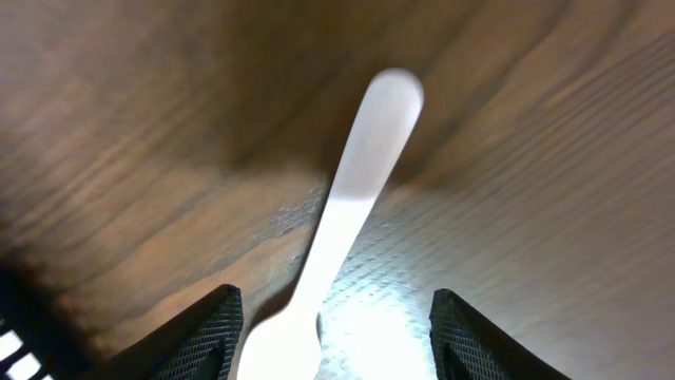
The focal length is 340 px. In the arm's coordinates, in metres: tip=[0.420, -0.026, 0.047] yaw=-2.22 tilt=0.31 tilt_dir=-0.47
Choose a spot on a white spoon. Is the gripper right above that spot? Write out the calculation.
White spoon: at (282, 347)
Spot straight below the gripper: (341, 251)
Offset right in the image ≈ -0.028 m
Offset up in the image ≈ -0.048 m
Image right, in the arm's axes = (cos(yaw), sin(yaw)) = (cos(-2.22), sin(-2.22)) = (-0.605, -0.797)
Image up, in the arm's axes = (-sin(yaw), cos(yaw)) = (0.797, -0.605)
Move = offset right × image right + offset up × image up = -0.028 × (-0.605, -0.797) + (-0.048) × (0.797, -0.605) = (-0.021, 0.051) m
New position = tip + move = (0.420, -0.026) + (-0.021, 0.051) = (0.399, 0.025) m
Length of the move = √((-0.021)² + 0.051²) = 0.055 m
Lined up (within 0.02 m)? 0.055 ≥ 0.02, so no
